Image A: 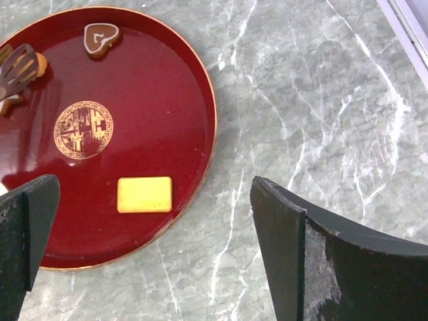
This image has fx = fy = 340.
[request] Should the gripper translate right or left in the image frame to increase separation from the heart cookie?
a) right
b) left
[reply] a)
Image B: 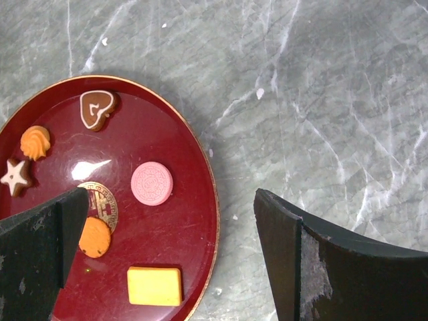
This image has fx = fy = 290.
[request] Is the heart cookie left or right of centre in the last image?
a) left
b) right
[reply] a)
